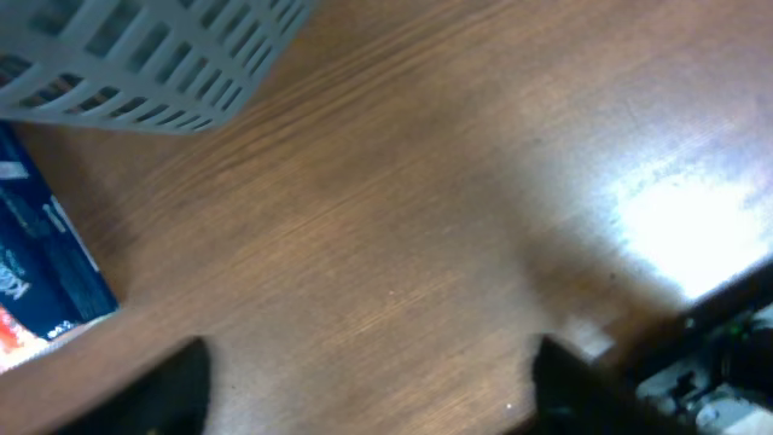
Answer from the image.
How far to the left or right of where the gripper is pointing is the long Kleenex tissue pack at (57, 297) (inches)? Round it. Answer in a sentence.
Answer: The lateral shift required before the jaws line up with the long Kleenex tissue pack at (57, 297) is 9 inches to the left.
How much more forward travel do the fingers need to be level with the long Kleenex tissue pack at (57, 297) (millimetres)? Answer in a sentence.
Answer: Measured along the approach axis, the fingertips are short of the long Kleenex tissue pack at (57, 297) by 156 millimetres.
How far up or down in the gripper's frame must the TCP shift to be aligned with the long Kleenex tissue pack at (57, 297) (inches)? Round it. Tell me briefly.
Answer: It's 4 inches down in the gripper's frame.
